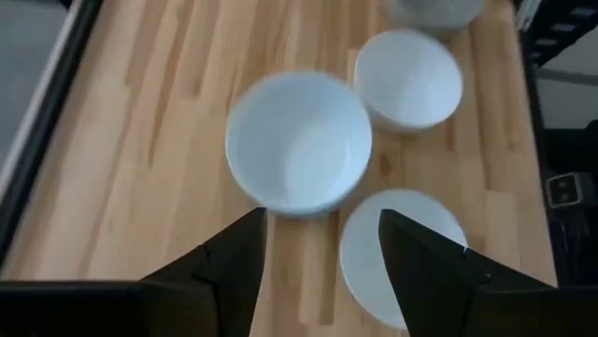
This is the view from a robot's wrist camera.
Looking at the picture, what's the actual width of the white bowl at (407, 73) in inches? 6.2
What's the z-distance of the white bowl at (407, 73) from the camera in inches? 18.9
